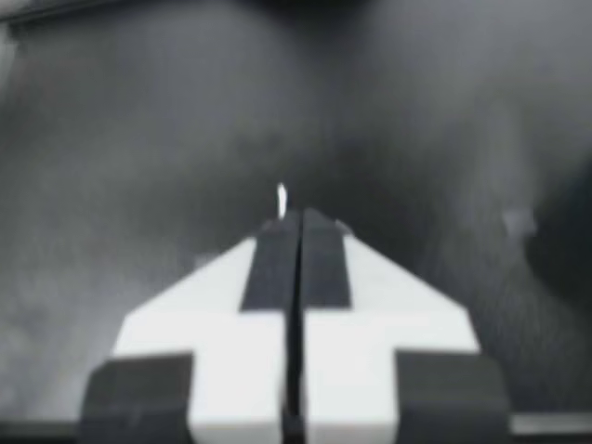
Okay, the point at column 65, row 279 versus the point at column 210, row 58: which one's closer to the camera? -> point at column 65, row 279
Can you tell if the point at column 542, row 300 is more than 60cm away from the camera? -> no
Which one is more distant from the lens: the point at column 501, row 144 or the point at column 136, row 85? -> point at column 136, row 85
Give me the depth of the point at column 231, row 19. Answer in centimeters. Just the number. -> 55.6
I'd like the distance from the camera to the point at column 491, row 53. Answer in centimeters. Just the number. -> 47.5
